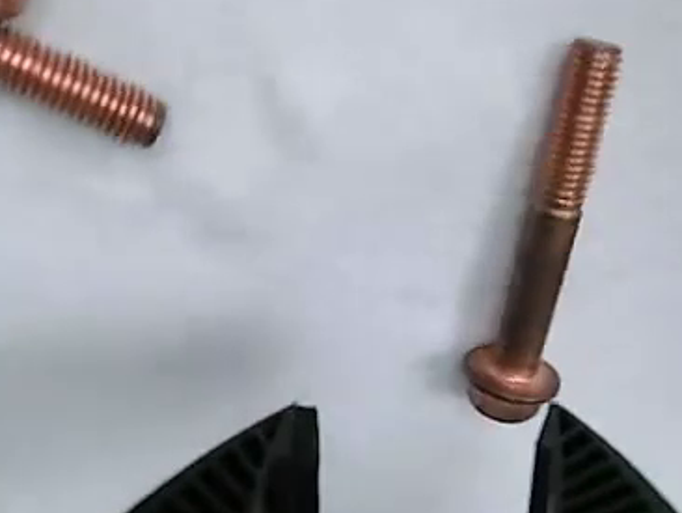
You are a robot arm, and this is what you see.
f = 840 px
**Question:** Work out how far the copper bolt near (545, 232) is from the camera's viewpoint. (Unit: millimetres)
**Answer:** Somewhere near 159 mm.

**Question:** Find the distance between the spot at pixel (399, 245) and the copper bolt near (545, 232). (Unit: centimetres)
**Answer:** Roughly 2.8 cm.

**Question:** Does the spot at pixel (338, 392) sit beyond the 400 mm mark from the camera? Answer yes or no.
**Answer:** No.

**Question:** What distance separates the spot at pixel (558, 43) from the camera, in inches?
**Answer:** It's roughly 6.0 in from the lens.

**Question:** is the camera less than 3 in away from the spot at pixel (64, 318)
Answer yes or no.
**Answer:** No.

